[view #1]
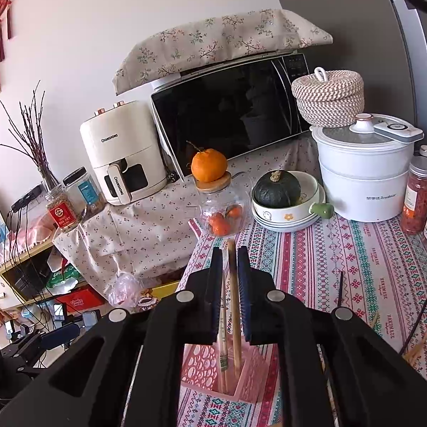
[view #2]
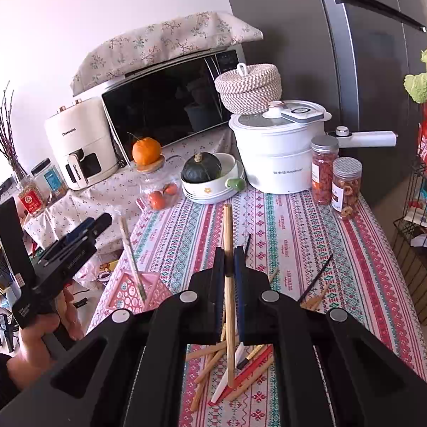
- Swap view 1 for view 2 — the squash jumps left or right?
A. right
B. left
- B
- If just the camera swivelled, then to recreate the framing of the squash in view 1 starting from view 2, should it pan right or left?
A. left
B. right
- A
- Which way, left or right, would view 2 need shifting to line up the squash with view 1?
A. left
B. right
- B
